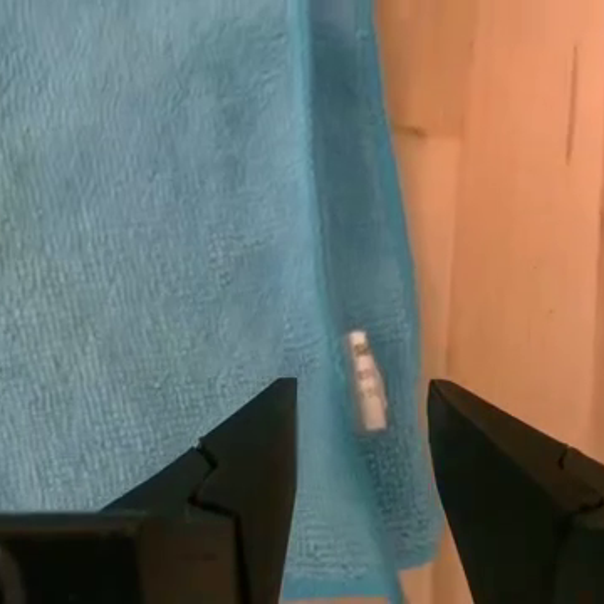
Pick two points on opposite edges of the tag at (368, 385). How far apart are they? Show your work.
True size ~ 2.5 cm
Edge pixels: (360, 331), (376, 429)
Apparent size = sqrt((376 - 360)**2 + (429 - 331)**2) = 99 px
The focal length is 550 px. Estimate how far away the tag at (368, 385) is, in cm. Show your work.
Distance from the camera = focal length * true size / apparent size = 550 * 2.5 / 99 = 13.9 cm
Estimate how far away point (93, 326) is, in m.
0.12
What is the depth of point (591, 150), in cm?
15.6
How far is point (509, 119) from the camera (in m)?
0.15
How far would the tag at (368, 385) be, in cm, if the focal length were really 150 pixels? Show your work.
Distance from the camera = focal length * true size / apparent size = 150 * 2.5 / 99 = 3.8 cm
